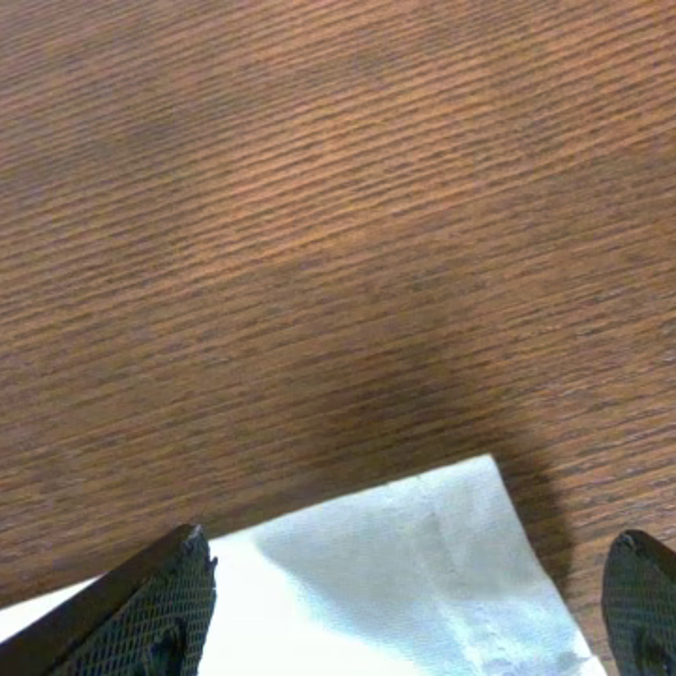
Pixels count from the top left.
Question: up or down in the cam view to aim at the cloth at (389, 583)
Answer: down

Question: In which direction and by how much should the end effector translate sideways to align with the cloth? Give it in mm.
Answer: 3 millimeters to the left

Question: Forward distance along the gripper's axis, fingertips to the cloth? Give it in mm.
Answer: approximately 11 millimeters

